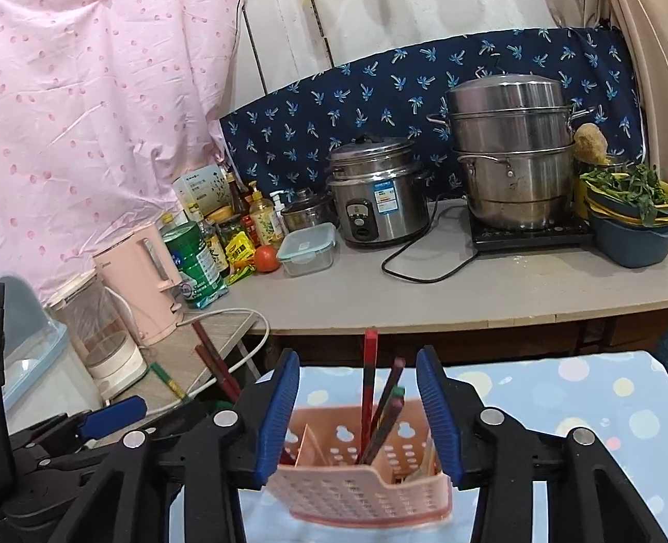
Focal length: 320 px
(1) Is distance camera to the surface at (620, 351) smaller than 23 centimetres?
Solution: no
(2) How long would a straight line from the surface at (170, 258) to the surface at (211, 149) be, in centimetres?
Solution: 62.1 centimetres
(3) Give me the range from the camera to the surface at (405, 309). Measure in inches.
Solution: 21.8 inches
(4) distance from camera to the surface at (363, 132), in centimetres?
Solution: 95.7 centimetres
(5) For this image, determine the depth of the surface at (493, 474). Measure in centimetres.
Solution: 5.4 centimetres
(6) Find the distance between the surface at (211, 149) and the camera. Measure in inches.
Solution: 42.4 inches
